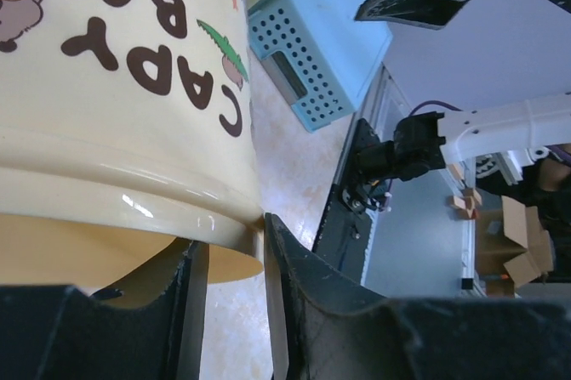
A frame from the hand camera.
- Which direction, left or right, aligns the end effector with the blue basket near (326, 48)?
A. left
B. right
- B.
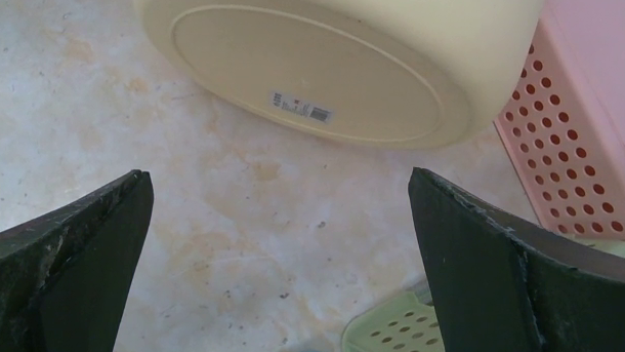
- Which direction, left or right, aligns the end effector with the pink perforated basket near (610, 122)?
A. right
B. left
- A.
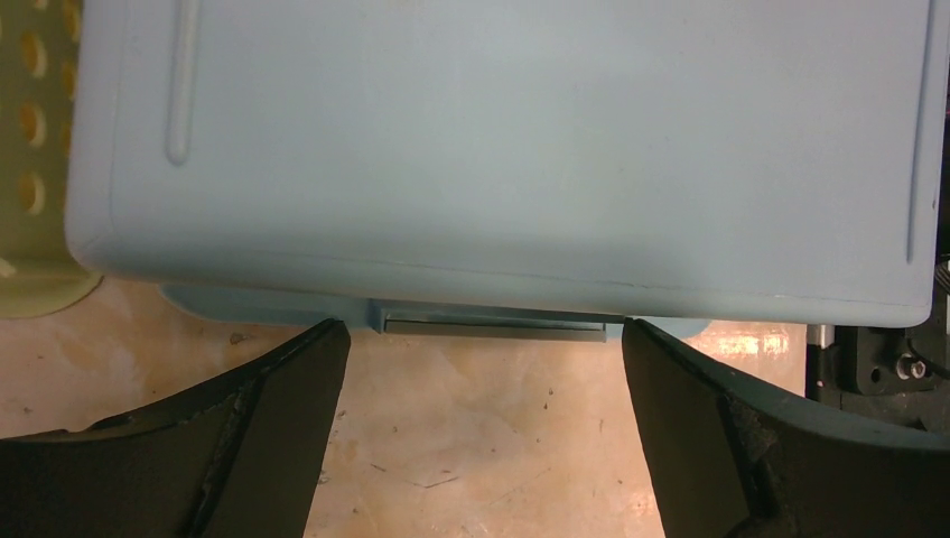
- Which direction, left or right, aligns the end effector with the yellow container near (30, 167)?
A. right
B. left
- B.
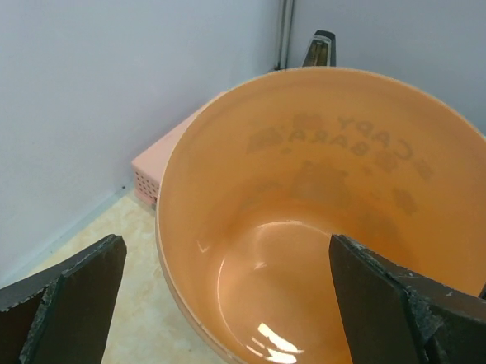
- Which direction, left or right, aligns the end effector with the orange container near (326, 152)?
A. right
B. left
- A.
